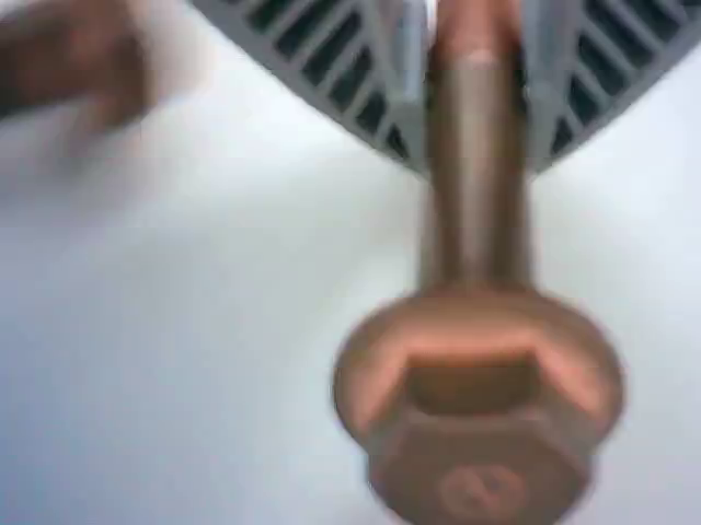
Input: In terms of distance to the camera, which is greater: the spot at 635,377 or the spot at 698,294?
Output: spot at 635,377
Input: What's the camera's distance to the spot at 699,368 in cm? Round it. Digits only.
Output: 13
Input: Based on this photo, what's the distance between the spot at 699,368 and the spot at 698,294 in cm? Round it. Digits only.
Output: 3
